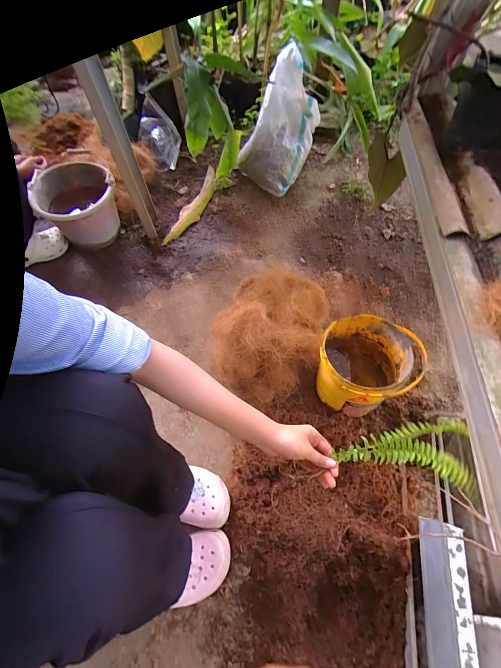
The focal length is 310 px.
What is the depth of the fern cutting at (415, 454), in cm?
47.8
